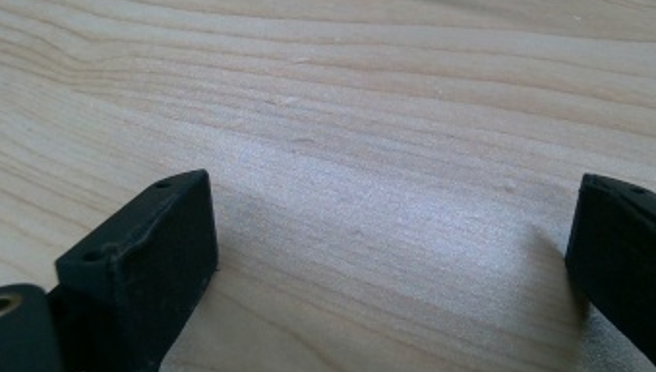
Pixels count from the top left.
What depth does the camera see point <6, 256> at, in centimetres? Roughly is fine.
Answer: Somewhere near 11 cm.
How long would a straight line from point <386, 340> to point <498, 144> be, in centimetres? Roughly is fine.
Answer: 6 cm
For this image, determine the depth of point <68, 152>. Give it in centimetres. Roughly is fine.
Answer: Roughly 12 cm from the viewpoint.
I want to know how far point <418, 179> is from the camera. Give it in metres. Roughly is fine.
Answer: 0.11 m or so.
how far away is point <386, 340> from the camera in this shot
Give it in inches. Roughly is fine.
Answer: That's 4 in.
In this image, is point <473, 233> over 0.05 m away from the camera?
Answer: yep
